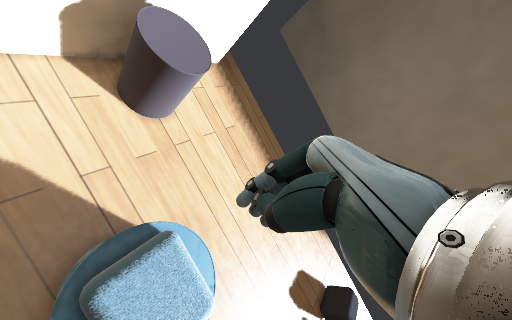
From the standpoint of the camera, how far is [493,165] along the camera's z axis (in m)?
2.565

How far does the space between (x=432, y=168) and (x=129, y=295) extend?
3904 millimetres

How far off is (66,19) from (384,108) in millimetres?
3605

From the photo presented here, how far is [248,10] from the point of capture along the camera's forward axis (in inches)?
57.13

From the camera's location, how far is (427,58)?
8.410 ft

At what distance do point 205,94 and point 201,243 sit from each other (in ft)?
4.197

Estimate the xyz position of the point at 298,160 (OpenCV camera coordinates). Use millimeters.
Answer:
(28, 0, 125)

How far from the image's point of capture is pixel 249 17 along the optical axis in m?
1.532

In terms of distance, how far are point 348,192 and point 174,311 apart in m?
0.773

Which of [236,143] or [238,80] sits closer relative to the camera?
[236,143]

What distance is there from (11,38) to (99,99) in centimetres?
36.6

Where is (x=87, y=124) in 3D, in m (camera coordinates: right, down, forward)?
(-0.897, -0.189, 1.019)

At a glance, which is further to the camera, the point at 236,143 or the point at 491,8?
the point at 491,8

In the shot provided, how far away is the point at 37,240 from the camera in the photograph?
0.774m

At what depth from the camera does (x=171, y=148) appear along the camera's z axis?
1.298 m

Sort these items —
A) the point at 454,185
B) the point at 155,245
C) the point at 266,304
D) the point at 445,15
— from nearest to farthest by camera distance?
the point at 155,245 → the point at 266,304 → the point at 445,15 → the point at 454,185

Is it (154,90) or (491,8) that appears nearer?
(154,90)

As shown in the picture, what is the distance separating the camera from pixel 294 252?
178.8 centimetres

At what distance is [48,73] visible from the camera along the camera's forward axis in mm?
977

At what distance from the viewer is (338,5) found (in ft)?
9.492

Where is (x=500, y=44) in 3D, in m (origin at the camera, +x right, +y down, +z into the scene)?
(2.809, -1.327, 2.199)

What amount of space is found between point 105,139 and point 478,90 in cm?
395.0

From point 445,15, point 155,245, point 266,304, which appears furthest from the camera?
point 445,15
